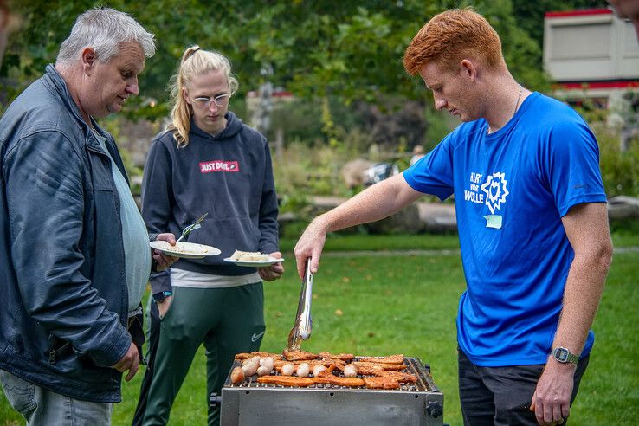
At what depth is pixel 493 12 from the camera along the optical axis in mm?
15984

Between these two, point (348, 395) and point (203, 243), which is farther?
point (203, 243)

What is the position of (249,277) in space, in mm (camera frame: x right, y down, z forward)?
(-400, 370, 4484)

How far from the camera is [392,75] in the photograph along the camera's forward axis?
12.7m

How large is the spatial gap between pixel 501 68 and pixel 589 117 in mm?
19888

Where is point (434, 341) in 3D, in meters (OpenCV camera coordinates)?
(1.14, 1.28, 7.79)

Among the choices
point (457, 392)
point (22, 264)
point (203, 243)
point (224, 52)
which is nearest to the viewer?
point (22, 264)

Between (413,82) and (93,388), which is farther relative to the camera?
(413,82)

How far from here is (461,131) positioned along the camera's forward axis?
10.7ft

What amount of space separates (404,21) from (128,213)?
10888 mm

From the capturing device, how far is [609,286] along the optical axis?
1066 centimetres

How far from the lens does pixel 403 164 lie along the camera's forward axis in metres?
14.7

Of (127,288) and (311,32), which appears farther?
(311,32)

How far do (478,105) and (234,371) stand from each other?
1.40 meters

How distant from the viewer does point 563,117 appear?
8.91 feet

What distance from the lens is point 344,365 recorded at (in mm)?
3312

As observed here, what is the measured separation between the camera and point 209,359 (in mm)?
4594

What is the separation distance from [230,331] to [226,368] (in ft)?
0.72

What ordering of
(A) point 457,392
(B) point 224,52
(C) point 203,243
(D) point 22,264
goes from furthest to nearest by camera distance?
(B) point 224,52
(A) point 457,392
(C) point 203,243
(D) point 22,264

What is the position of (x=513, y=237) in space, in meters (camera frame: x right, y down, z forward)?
(0.71, 0.09, 2.84)

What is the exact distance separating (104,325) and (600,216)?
5.72 ft

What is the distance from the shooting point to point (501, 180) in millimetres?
2869

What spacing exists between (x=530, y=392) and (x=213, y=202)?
216cm
